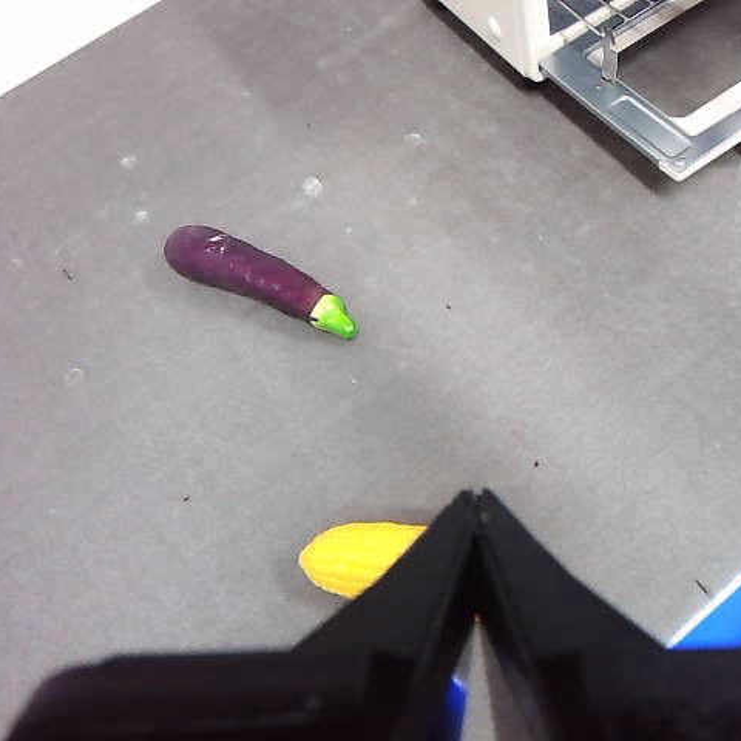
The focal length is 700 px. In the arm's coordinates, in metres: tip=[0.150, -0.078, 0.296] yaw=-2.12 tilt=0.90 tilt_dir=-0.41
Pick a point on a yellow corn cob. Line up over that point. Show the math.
Yellow corn cob: pixel (357, 558)
Where the gripper would land: (578, 702)
Error right in the image ≈ -0.113 m
Error up in the image ≈ 0.070 m
Image right, in the arm's axes = (cos(yaw), sin(yaw)) = (cos(-2.12), sin(-2.12)) = (-0.522, -0.853)
Image up, in the arm's axes = (-sin(yaw), cos(yaw)) = (0.853, -0.522)
Move = error right * image right + error up * image up = -0.113 * (-0.522, -0.853) + 0.070 * (0.853, -0.522) = (0.119, 0.060) m
New position = tip + move = (0.150, -0.078) + (0.119, 0.060) = (0.269, -0.018) m
Length of the move = sqrt(0.119^2 + 0.060^2) = 0.133 m
Lined up to begin with (within 0.02 m)? 0.133 >= 0.02, so no
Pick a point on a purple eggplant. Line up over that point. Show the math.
Purple eggplant: pixel (255, 277)
Where the gripper would land: (578, 702)
Error right in the image ≈ -0.202 m
Error up in the image ≈ 0.273 m
Image right, in the arm's axes = (cos(yaw), sin(yaw)) = (cos(-2.12), sin(-2.12)) = (-0.522, -0.853)
Image up, in the arm's axes = (-sin(yaw), cos(yaw)) = (0.853, -0.522)
Move = error right * image right + error up * image up = -0.202 * (-0.522, -0.853) + 0.273 * (0.853, -0.522) = (0.338, 0.030) m
New position = tip + move = (0.150, -0.078) + (0.338, 0.030) = (0.488, -0.048) m
Length of the move = sqrt(0.338^2 + 0.030^2) = 0.339 m
Lined up to begin with (within 0.02 m)? 0.339 >= 0.02, so no
